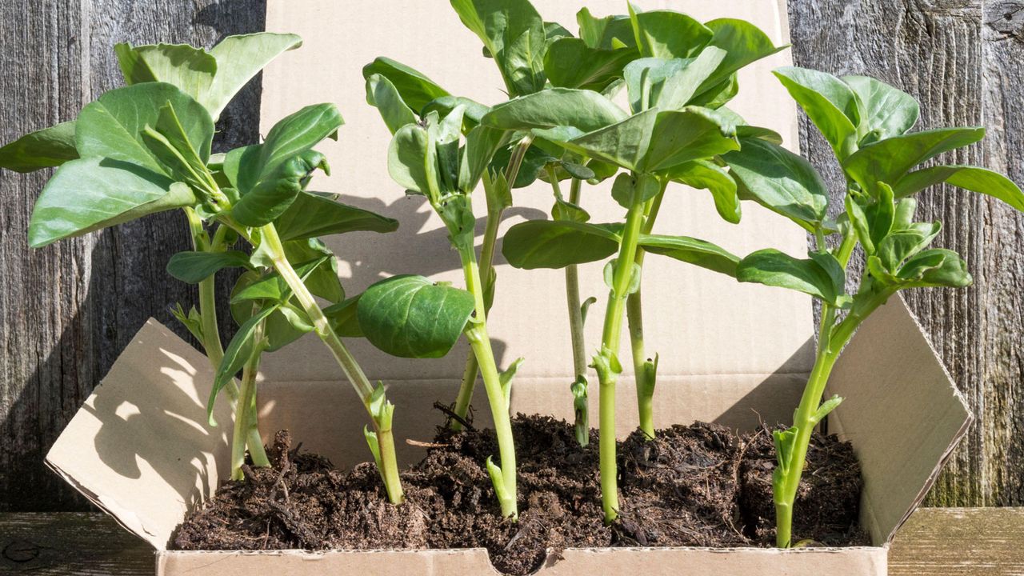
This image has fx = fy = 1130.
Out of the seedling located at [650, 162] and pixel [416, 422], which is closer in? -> seedling located at [650, 162]
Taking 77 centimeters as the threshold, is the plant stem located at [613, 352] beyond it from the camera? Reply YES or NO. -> NO
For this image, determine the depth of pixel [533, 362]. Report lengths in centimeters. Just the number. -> 57.0
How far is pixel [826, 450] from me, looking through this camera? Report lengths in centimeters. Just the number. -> 50.1
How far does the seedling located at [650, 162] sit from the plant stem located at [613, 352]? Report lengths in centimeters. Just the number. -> 7.5
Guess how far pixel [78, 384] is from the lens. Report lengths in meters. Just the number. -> 0.643
